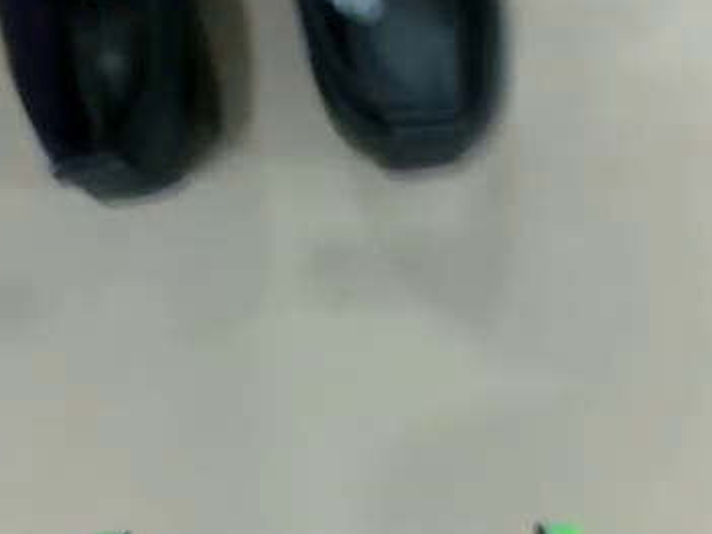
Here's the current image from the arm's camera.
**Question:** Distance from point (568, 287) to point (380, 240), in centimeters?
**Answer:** 9.0 cm

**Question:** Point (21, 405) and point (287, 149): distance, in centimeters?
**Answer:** 19.5 cm

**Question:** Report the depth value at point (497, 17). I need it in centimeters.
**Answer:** 23.6 cm

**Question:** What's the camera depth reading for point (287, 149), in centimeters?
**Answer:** 32.5 cm

